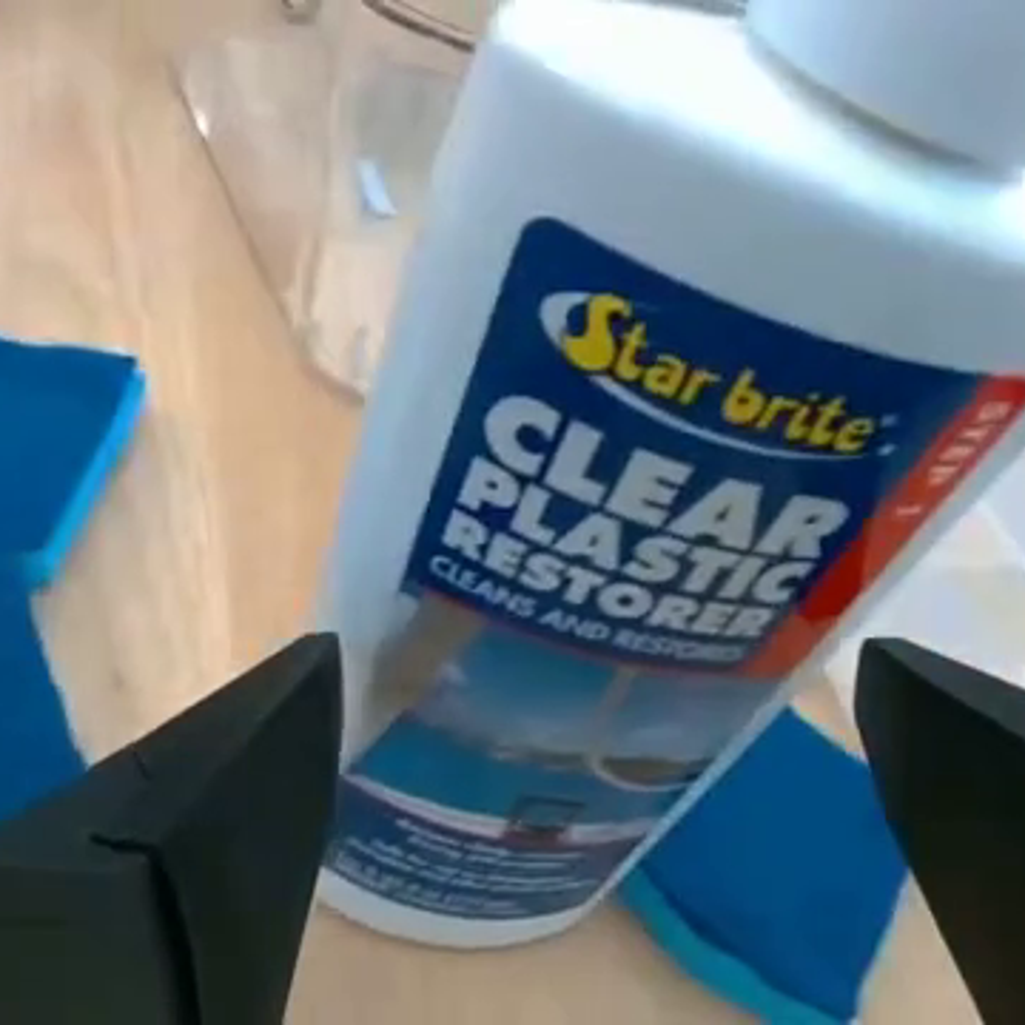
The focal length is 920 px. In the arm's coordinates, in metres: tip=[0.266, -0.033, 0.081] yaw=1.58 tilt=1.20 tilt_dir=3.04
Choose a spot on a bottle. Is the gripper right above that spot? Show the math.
Bottle: pixel (707, 542)
Going straight down, the gripper lands at: (613, 672)
Offset right in the picture ≈ 0.003 m
Offset up in the picture ≈ 0.002 m
Picture right, in the arm's axes = (cos(yaw), sin(yaw)) = (cos(1.58), sin(1.58)) = (-0.009, 1.000)
Picture up, in the arm's axes = (-sin(yaw), cos(yaw)) = (-1.000, -0.009)
Move = offset right * picture right + offset up * picture up = 0.003 * (-0.009, 1.000) + 0.002 * (-1.000, -0.009) = (-0.002, 0.003) m
New position = tip + move = (0.266, -0.033) + (-0.002, 0.003) = (0.264, -0.030) m
Distance to move = sqrt((-0.002)^2 + 0.003^2) = 0.004 m
Lined up (within 0.02 m)? 0.004 < 0.02, so yes
